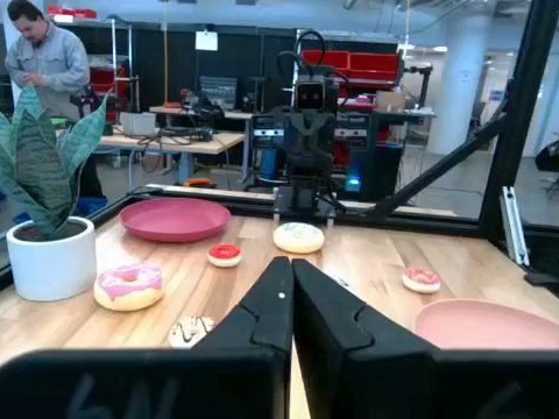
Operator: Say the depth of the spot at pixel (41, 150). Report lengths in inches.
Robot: 14.4 inches
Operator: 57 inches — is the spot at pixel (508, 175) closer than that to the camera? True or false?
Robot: true
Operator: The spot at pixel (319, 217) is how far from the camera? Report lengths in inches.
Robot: 30.0 inches
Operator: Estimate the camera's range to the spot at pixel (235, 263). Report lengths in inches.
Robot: 22.2 inches
